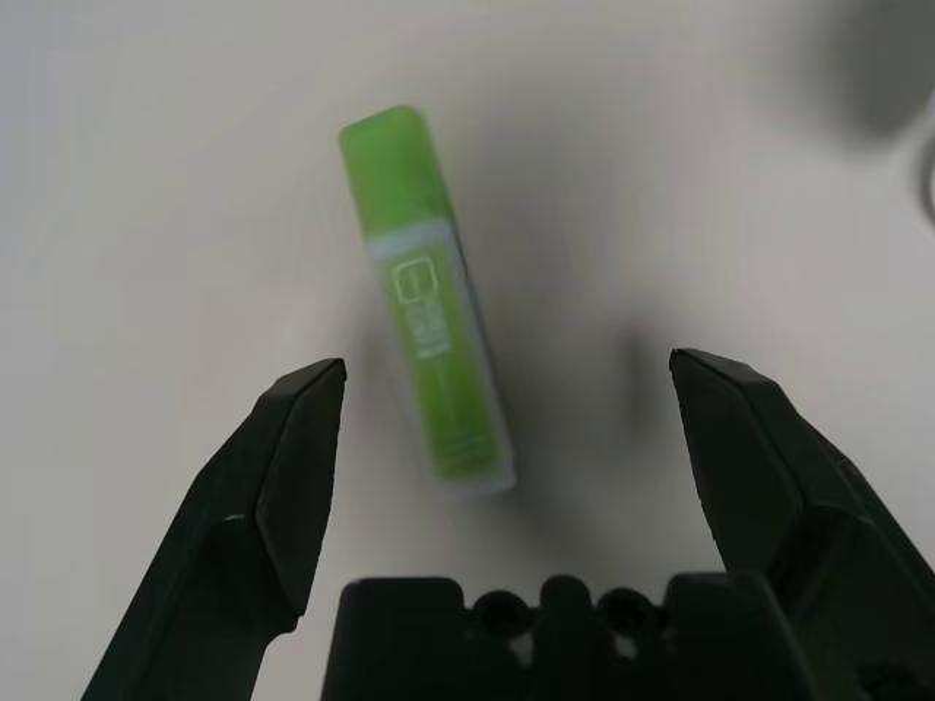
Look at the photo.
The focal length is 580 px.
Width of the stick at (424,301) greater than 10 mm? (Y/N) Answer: Y
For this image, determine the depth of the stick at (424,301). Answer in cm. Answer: 15.5
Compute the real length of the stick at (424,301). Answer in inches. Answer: 4.4
